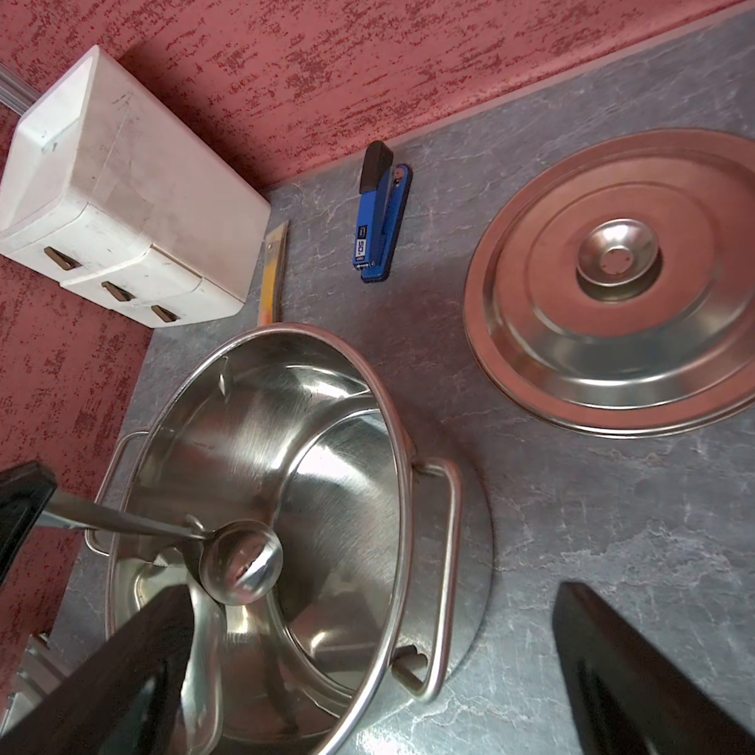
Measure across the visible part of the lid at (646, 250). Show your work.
True size: about 25.6 cm
Endpoints: (624, 137), (682, 430)
Size in the image = sqrt((682 - 624)^2 + (430 - 137)^2) = 299 px
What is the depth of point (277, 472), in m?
0.46
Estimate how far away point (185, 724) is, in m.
0.26
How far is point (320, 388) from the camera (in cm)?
40.5
